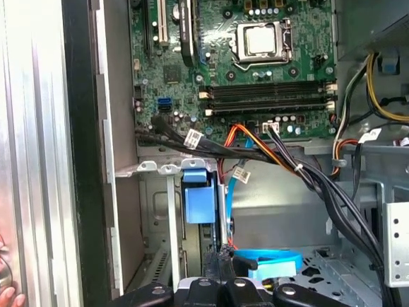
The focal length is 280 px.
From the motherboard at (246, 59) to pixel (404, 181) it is 209 millimetres.
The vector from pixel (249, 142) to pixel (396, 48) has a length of 198 millimetres.
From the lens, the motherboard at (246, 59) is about 340 millimetres away.
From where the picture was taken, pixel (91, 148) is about 191 millimetres away.
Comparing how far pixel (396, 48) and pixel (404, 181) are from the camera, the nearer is pixel (404, 181).
